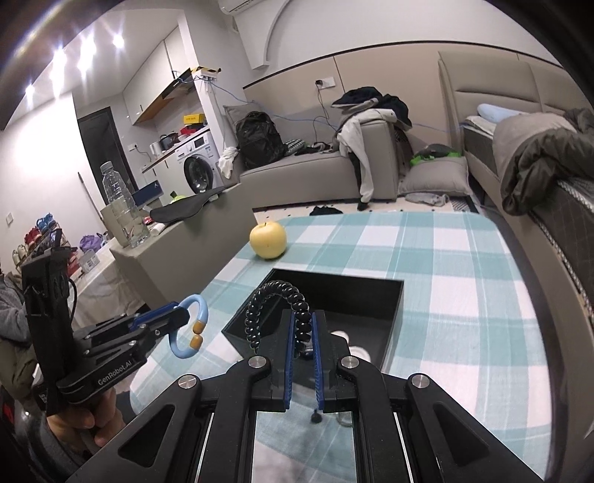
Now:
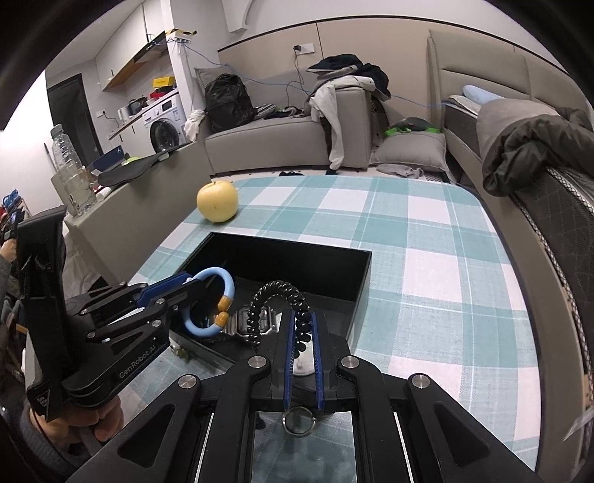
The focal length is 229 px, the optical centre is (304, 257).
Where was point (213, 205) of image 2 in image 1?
[266, 244]
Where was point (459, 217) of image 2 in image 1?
[477, 243]
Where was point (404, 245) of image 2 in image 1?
[430, 272]
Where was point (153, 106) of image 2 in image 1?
[185, 143]
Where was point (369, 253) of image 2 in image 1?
[402, 281]
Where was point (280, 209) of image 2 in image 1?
[324, 246]
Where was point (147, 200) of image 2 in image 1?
[201, 236]
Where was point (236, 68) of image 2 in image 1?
[263, 104]
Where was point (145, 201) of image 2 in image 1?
[199, 238]
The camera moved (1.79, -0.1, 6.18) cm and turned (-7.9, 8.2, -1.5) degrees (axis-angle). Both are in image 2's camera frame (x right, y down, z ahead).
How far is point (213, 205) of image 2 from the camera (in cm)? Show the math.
In image 1: (266, 244)
Lens distortion: too large to triangulate
Depth ≈ 35.5 cm
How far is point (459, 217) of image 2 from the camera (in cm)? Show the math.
In image 1: (477, 243)
Lens distortion: too large to triangulate
Depth ≈ 30.7 cm
